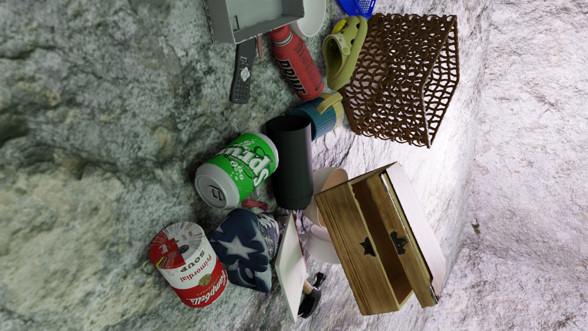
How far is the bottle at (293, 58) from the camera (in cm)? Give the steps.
Edges: (278, 28), (313, 98)
Actual size across the line of sight ~ 15.2 cm
Size in pixels = sqrt((313 - 278)**2 + (98 - 28)**2) = 78 px
Focal length ~ 420 px
Distance from the camera = focal length * actual size / size in pixels = 420 * 15.2 / 78 = 81.8 cm
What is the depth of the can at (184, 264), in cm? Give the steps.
Edges: (163, 229), (217, 298)
Actual size across the line of sight ~ 14.0 cm
Size in pixels = sqrt((217 - 163)**2 + (298 - 229)**2) = 88 px
Distance from the camera = focal length * actual size / size in pixels = 420 * 14.0 / 88 = 66.8 cm
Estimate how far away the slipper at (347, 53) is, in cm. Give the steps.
Edges: (357, 16), (331, 89)
Actual size across the line of sight ~ 17.3 cm
Size in pixels = sqrt((357 - 331)**2 + (89 - 16)**2) = 77 px
Distance from the camera = focal length * actual size / size in pixels = 420 * 17.3 / 77 = 94.4 cm
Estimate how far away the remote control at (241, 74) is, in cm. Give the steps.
Edges: (248, 39), (239, 104)
Actual size across the line of sight ~ 11.3 cm
Size in pixels = sqrt((248 - 239)**2 + (104 - 39)**2) = 66 px
Distance from the camera = focal length * actual size / size in pixels = 420 * 11.3 / 66 = 71.9 cm
